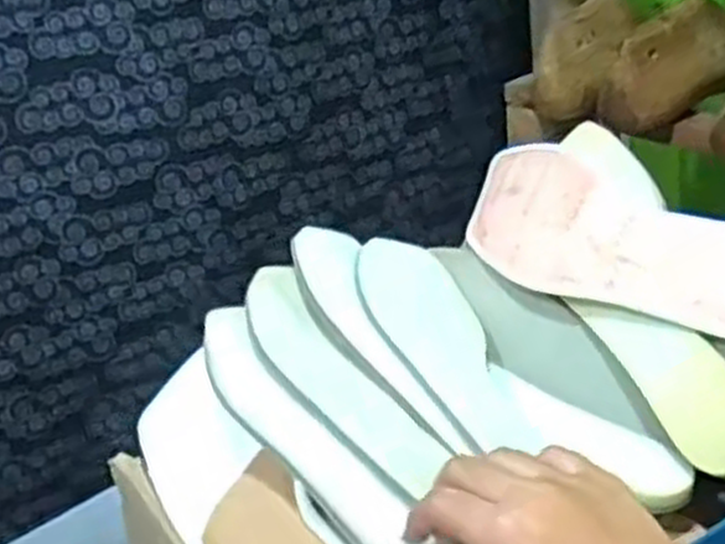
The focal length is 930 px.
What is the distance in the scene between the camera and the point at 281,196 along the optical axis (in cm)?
83.0

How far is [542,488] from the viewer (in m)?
0.361

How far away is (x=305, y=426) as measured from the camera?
0.483 meters

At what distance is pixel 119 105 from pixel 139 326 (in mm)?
185

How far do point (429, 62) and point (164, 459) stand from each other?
504 mm

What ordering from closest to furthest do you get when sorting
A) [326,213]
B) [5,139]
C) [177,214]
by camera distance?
1. [5,139]
2. [177,214]
3. [326,213]

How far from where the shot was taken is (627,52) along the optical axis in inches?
27.51

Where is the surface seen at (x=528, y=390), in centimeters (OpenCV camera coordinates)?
(9.8, 7.0, 54.3)

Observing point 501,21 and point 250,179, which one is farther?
point 501,21

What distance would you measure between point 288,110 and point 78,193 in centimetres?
18.8

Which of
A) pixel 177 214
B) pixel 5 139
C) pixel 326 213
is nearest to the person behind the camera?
pixel 5 139

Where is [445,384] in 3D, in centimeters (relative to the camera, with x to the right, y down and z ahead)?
(4.7, 6.4, 52.4)

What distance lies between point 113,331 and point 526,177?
1.216 ft

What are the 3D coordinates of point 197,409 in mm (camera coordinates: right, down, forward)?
(-92, 78, 537)

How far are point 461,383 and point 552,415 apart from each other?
55 millimetres

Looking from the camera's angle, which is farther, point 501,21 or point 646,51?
point 501,21

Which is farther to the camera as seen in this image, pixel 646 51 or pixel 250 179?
pixel 250 179

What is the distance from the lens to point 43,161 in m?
0.707

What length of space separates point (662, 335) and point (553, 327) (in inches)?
3.40

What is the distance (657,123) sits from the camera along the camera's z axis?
0.715 meters

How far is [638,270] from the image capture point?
1.715ft

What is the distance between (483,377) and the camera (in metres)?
0.544

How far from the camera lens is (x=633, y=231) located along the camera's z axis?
53.3 centimetres
